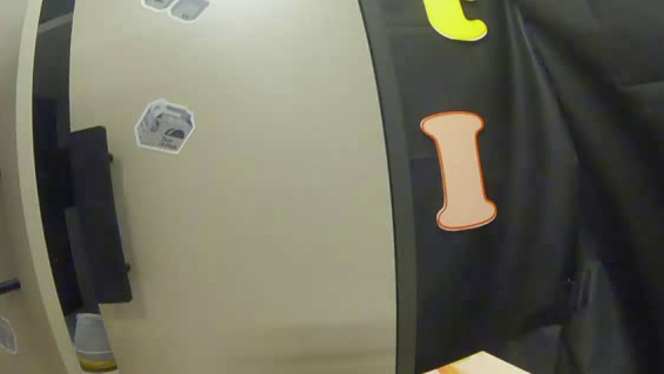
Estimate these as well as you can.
Seen from the camera, point (279, 100) lies at a depth of 25.0 cm.
The estimated depth of point (177, 230) from the camera is 23.6 cm.
The image puts point (385, 303) at a depth of 26.5 cm.
Point (381, 145) appears at a camera distance of 26.5 cm.
Looking at point (536, 270) and point (244, 250), the camera sits closer to point (244, 250).
Point (536, 270) lies at a distance from point (381, 145) of about 74.8 cm.
The range from the camera to point (151, 129) is 23.2 cm.
The segment joining point (385, 303) and point (151, 129) has a length of 21.9 cm.
